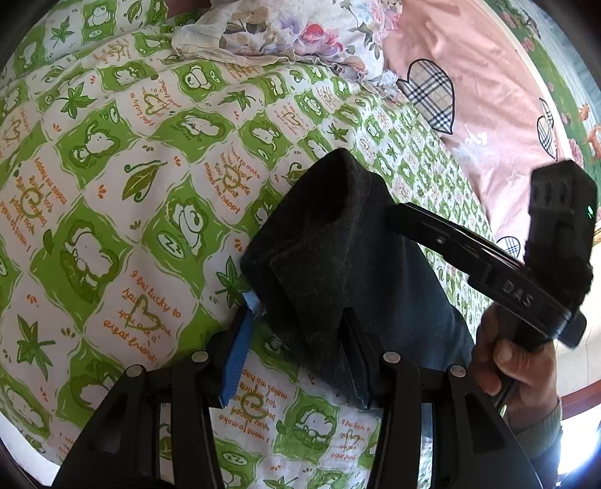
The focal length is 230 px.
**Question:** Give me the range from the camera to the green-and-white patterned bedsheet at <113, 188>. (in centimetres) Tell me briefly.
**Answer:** Somewhere near 8.0 cm.

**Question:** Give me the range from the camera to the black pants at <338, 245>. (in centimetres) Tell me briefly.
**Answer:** Somewhere near 10.7 cm.

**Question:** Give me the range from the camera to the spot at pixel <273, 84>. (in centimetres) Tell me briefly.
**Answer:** Somewhere near 15.9 cm.

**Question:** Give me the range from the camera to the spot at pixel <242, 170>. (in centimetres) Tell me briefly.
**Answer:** Somewhere near 13.0 cm.

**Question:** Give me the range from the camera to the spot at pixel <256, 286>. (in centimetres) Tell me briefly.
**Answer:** Somewhere near 11.5 cm.

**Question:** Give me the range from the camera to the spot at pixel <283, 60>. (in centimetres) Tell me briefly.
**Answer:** Somewhere near 18.0 cm.

